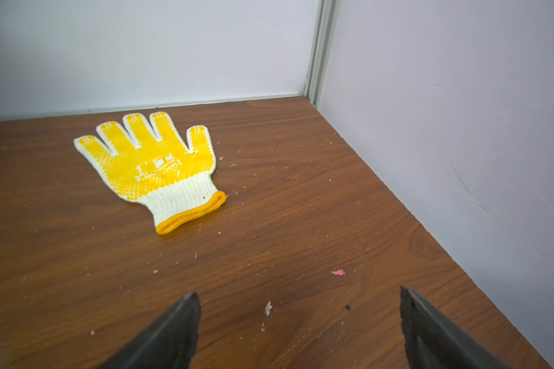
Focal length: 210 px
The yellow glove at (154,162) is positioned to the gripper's left.
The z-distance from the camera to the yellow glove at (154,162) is 28 centimetres.
